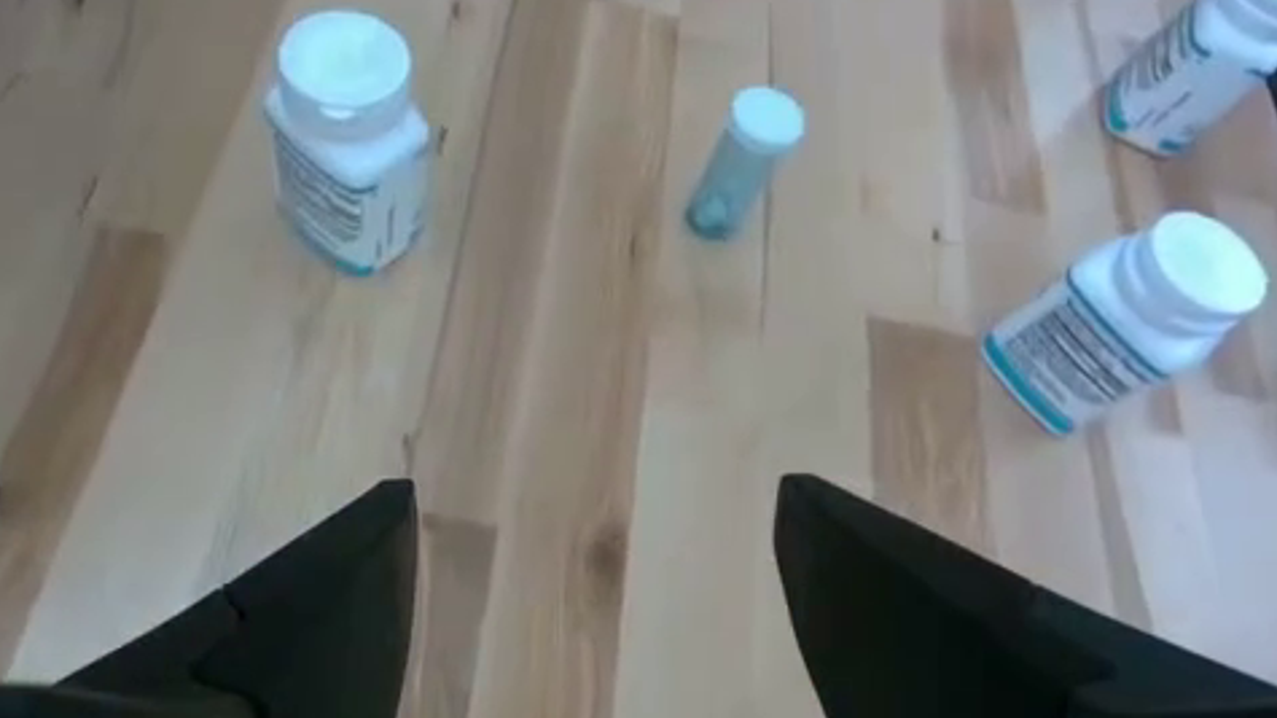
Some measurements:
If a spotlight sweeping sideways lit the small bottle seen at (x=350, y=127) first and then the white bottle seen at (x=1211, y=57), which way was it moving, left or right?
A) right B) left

A

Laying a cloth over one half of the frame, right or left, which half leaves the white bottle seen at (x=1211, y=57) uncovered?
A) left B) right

A

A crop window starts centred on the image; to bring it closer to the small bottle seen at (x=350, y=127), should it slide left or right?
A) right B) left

B

